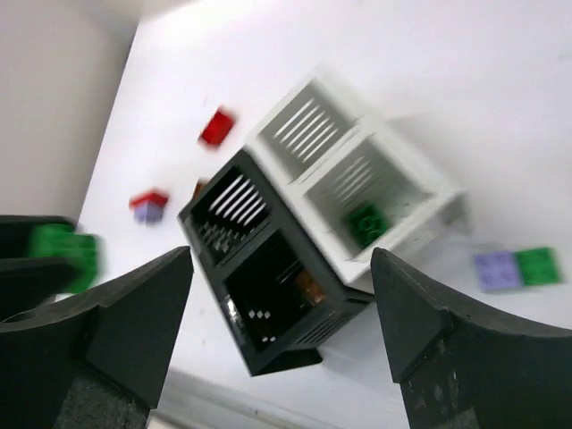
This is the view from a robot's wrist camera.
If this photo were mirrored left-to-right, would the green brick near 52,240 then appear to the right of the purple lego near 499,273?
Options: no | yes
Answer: yes
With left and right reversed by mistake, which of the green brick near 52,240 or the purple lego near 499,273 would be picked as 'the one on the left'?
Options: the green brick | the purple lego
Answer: the purple lego
